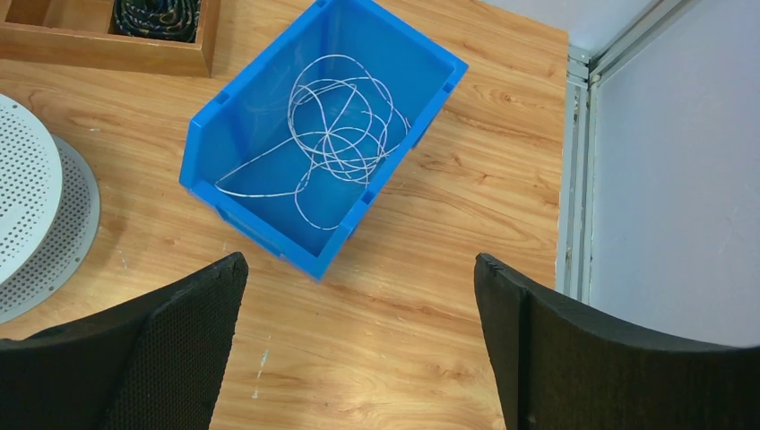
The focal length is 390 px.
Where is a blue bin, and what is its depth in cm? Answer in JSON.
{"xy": [347, 27], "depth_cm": 41.6}
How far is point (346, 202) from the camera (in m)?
0.417
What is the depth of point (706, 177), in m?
0.385
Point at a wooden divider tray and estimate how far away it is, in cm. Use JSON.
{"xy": [59, 31], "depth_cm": 36.6}
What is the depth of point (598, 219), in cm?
52.5
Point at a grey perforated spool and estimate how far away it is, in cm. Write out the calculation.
Position in the image: (46, 270)
Opposite edges: (30, 308), (83, 159)
Size in pixels = sqrt((83 - 30)^2 + (308 - 159)^2) = 158 px
True size: about 14.2 cm
Depth = focal length * true size / size in pixels = 390 * 14.2 / 158 = 35.1 cm
